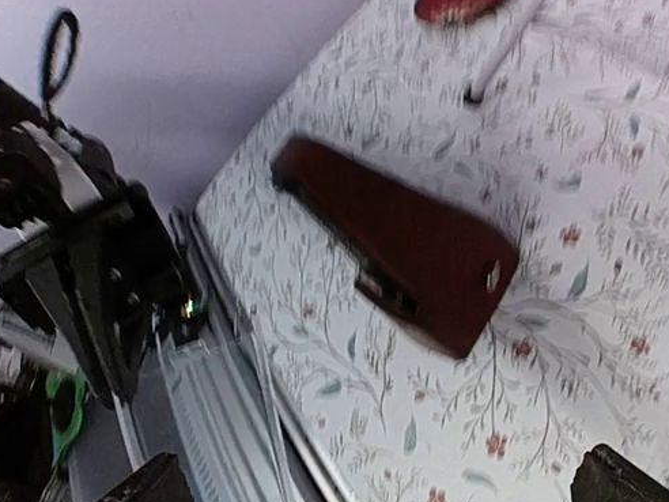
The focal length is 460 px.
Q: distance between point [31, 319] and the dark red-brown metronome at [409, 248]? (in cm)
about 22.9 cm
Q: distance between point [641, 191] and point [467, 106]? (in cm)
about 21.5 cm
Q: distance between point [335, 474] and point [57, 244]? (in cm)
about 29.4 cm
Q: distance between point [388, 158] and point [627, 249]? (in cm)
about 28.4 cm
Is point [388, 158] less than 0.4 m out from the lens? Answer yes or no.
no
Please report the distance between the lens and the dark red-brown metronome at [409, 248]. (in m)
about 0.281 m
